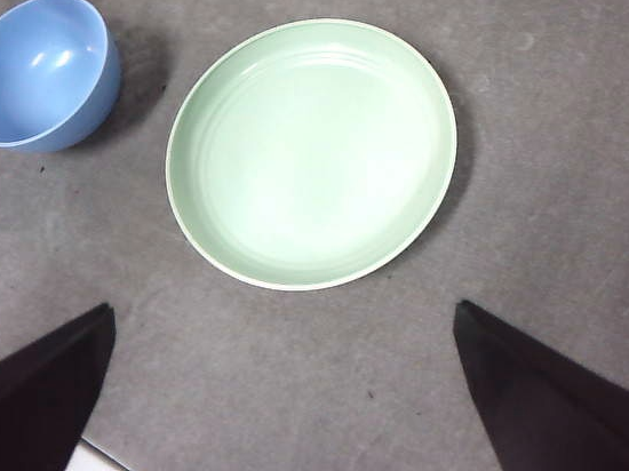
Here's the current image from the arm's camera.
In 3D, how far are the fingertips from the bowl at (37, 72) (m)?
Roughly 0.418 m
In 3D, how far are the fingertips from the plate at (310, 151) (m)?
Roughly 0.254 m
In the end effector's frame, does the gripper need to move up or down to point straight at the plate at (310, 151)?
Down
